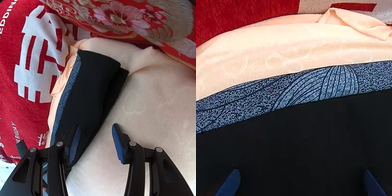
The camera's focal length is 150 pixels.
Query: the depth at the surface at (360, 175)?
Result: approx. 0.100 meters
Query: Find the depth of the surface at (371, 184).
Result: approx. 0.081 meters
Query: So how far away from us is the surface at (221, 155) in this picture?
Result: approx. 0.113 meters
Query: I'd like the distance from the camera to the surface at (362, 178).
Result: approx. 0.097 meters
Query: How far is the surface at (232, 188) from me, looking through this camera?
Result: approx. 0.087 meters
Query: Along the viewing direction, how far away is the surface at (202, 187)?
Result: approx. 0.099 meters
